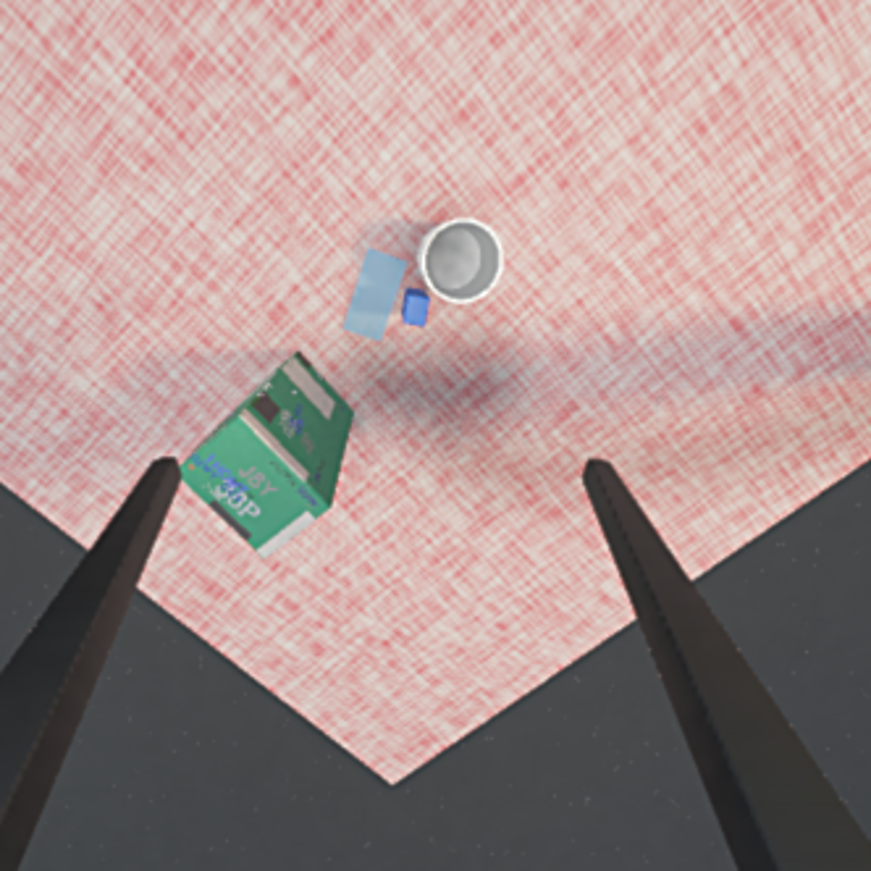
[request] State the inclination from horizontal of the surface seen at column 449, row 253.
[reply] 0°
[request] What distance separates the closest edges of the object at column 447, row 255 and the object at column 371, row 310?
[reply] 8 millimetres
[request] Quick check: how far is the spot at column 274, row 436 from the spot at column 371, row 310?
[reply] 168 millimetres
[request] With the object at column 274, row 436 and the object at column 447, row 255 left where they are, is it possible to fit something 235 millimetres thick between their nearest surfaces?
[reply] no
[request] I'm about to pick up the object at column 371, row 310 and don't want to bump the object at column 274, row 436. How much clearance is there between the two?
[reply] 39 millimetres
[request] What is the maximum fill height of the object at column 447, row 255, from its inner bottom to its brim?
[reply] 76 millimetres
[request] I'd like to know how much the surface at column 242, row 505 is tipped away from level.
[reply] 0°
